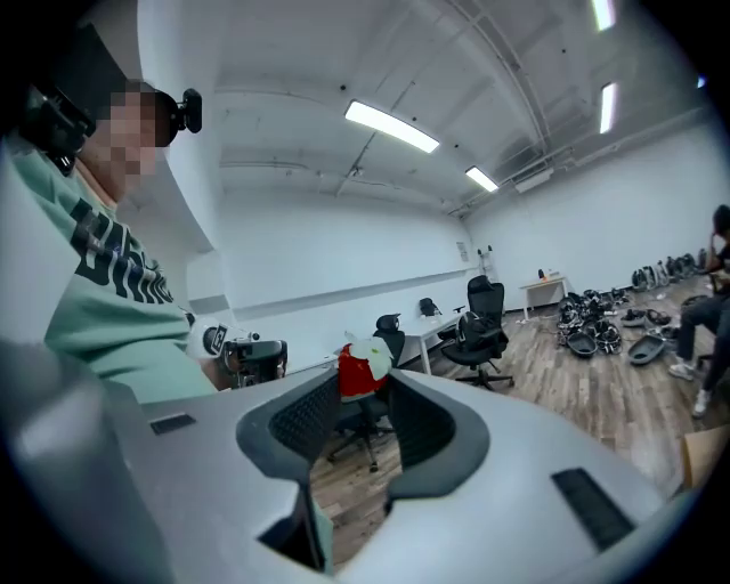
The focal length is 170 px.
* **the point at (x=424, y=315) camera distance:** 2.96m.
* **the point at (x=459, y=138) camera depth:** 2.05m.
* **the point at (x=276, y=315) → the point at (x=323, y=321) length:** 0.60m.
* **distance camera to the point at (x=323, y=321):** 2.21m.
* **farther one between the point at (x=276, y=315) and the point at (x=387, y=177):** The point at (x=387, y=177).
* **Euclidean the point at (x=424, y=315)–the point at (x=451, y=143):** 2.99m.
